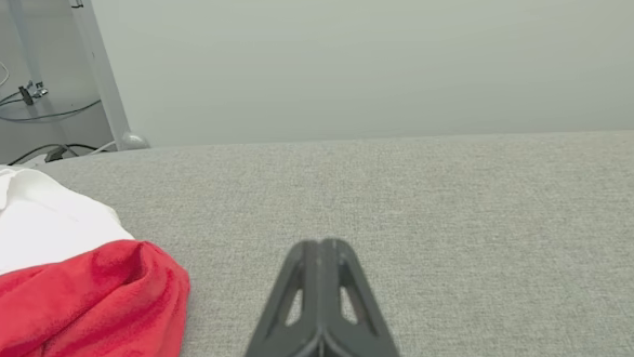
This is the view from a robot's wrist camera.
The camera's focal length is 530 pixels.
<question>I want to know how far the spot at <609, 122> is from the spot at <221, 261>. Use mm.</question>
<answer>around 563 millimeters</answer>
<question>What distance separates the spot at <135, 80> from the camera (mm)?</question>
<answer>around 706 millimeters</answer>
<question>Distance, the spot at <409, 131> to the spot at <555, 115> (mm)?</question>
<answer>around 180 millimeters</answer>
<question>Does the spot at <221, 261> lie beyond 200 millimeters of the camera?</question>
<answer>yes</answer>
